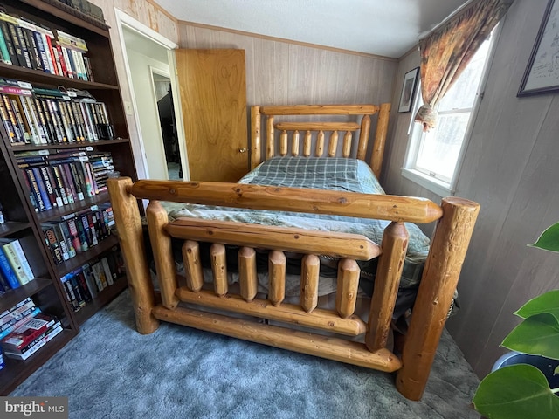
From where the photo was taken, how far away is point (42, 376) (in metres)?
1.13

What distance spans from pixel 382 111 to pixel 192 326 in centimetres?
254

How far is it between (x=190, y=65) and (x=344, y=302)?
2.93m

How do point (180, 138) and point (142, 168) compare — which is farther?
point (180, 138)

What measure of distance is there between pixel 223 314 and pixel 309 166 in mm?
1581

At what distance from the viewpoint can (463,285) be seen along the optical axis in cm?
131

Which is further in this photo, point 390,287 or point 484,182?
point 484,182

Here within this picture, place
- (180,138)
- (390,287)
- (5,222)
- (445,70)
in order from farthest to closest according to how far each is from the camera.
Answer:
1. (180,138)
2. (445,70)
3. (5,222)
4. (390,287)

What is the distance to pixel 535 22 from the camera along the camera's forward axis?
101cm

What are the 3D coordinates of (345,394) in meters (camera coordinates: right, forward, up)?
(0.31, 1.08, -0.86)

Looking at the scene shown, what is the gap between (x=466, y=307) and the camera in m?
1.26

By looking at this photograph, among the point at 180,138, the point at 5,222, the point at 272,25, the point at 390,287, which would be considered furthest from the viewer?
the point at 180,138

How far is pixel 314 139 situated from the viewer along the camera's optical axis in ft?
9.01

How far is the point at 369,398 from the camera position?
3.48 feet

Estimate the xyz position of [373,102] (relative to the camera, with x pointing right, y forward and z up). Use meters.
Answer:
(1.06, 2.61, 1.21)

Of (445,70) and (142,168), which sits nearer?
(445,70)

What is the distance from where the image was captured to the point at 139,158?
7.39 ft

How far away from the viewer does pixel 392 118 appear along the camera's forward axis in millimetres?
2555

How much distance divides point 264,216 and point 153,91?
4.02 meters

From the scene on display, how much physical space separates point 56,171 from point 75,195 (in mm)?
187

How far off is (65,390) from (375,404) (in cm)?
144

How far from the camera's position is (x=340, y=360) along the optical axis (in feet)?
3.65

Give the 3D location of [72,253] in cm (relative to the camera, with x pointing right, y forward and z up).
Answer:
(-129, 144, -28)
